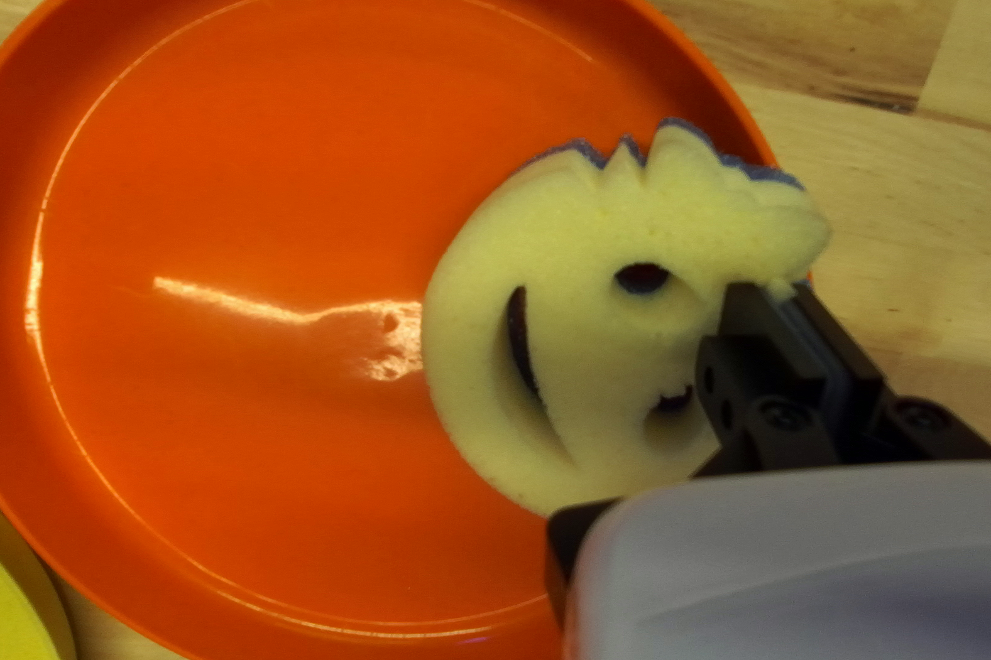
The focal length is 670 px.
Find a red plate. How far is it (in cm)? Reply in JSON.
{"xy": [220, 438], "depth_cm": 22.3}
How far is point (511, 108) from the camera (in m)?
0.18
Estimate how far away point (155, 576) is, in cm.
23.5
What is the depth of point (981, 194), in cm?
19.7
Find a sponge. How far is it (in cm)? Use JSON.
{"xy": [573, 248], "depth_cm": 15.2}
